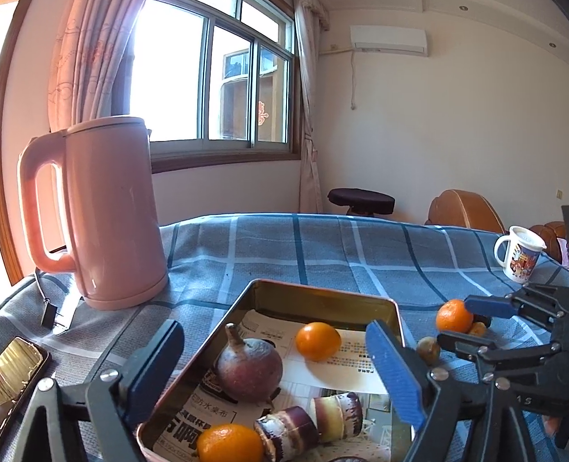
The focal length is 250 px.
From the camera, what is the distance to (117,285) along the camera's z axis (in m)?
0.25

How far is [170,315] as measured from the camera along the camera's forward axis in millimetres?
251

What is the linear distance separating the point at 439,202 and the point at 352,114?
4.151 ft

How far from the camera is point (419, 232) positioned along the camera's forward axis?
17.15 inches

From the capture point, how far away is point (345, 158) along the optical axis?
2475 millimetres

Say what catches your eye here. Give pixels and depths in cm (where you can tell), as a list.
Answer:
- mandarin (453, 320): 21.7 cm
- pink metal tin (323, 297): 24.3 cm
- purple round fruit (249, 369): 14.5 cm
- small brownish fruit (428, 349): 18.9 cm
- pink kettle (112, 215): 23.9 cm
- printed white mug (520, 252)

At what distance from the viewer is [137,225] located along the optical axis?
0.881ft

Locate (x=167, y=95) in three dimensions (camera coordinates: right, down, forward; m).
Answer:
(-0.604, -0.735, 1.083)

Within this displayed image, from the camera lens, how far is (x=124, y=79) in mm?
754

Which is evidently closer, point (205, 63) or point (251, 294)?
point (251, 294)

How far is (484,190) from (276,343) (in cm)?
264.3

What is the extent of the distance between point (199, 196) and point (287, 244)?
42.47 inches

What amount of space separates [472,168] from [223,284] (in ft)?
8.46

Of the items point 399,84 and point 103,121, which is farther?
point 399,84

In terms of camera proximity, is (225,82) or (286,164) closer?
(225,82)

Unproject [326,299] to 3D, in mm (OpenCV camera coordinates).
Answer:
(43, 68, 243)

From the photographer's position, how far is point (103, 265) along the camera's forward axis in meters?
0.24

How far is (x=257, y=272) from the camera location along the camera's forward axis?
0.35 meters
